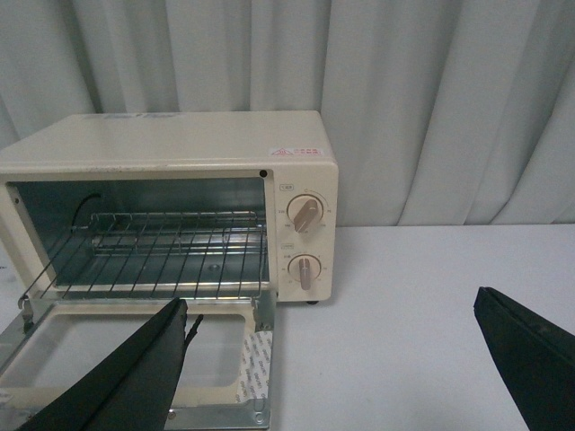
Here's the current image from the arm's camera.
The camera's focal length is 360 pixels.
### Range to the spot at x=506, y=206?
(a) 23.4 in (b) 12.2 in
a

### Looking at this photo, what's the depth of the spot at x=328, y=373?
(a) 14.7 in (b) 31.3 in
a

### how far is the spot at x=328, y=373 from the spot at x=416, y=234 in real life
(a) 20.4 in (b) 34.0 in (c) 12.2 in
c

